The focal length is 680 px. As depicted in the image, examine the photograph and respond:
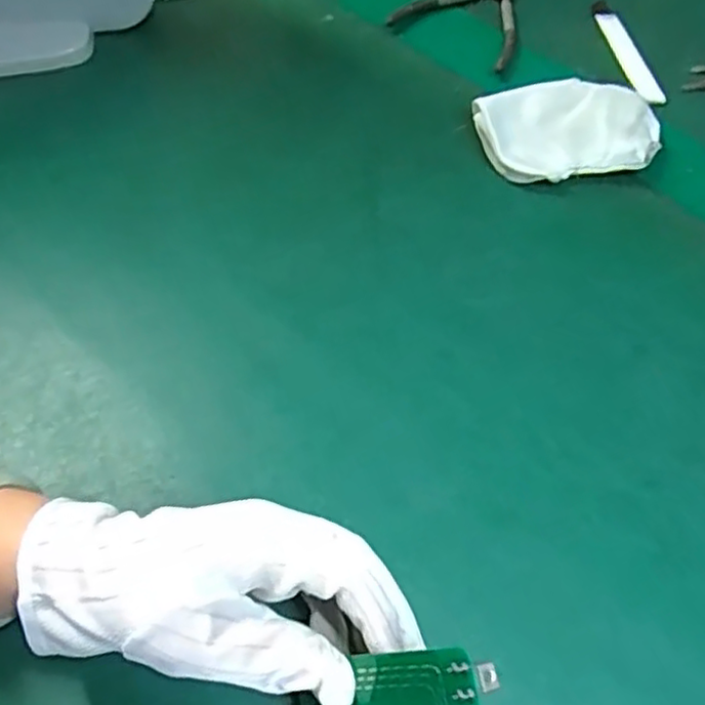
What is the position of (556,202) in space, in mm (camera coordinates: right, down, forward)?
(145, -107, 483)

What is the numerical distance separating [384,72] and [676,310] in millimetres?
291

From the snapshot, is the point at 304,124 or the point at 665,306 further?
the point at 304,124

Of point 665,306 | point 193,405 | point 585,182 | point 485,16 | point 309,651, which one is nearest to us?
point 309,651

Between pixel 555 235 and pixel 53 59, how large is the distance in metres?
0.397

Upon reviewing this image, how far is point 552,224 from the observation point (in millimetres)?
471

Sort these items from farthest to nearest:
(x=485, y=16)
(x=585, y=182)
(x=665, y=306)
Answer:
(x=485, y=16) → (x=585, y=182) → (x=665, y=306)

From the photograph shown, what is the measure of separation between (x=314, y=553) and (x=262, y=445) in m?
0.120

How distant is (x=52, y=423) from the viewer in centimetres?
37.4

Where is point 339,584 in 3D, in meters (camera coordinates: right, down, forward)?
(-0.005, 0.088, 0.259)

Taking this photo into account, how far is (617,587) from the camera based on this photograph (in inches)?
13.86

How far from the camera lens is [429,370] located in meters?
0.407

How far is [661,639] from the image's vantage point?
0.340m

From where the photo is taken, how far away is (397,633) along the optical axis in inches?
10.24

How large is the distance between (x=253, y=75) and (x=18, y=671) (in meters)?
0.427

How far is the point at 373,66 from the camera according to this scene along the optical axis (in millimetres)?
547

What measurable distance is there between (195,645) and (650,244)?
14.95 inches

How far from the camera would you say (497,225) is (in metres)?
0.469

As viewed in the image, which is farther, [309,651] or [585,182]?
[585,182]

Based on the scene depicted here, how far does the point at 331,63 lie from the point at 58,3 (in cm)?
21.1

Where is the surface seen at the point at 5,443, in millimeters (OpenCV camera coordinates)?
(-187, 49, 366)

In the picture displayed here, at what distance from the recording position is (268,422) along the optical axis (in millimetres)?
386
